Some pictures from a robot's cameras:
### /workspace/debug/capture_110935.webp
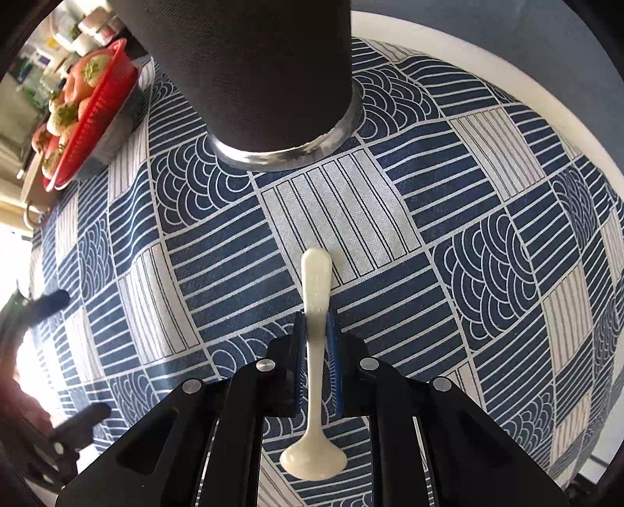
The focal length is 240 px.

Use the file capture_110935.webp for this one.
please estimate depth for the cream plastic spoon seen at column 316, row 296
About 12.9cm
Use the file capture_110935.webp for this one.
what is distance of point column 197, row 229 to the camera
About 14.7cm
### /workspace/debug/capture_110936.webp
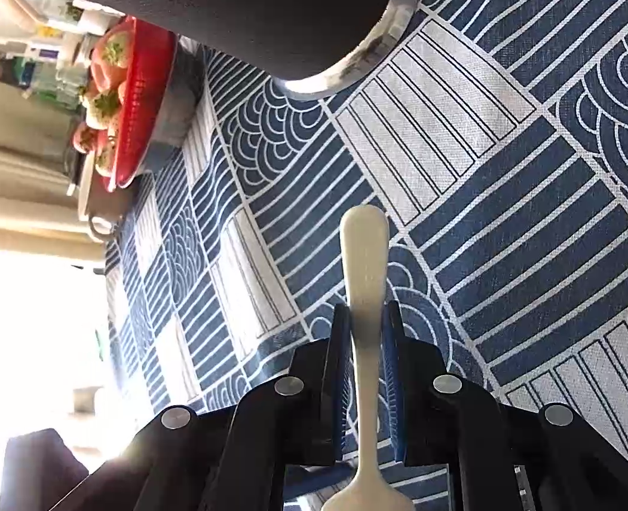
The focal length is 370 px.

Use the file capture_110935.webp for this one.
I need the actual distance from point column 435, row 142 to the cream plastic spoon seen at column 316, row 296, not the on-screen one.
About 13.0cm
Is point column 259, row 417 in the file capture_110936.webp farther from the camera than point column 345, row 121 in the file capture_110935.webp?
No
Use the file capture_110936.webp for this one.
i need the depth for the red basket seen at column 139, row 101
About 24.8cm
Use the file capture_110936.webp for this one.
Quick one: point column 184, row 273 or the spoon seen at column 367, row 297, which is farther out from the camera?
Point column 184, row 273
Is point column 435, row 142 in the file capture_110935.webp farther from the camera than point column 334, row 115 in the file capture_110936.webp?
No
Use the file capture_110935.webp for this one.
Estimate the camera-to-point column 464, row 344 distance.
About 11.6cm
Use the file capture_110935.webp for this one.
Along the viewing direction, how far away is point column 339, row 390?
About 7.1cm
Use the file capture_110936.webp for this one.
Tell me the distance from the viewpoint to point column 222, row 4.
About 12.5cm
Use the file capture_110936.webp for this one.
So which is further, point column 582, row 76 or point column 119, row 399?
Point column 119, row 399
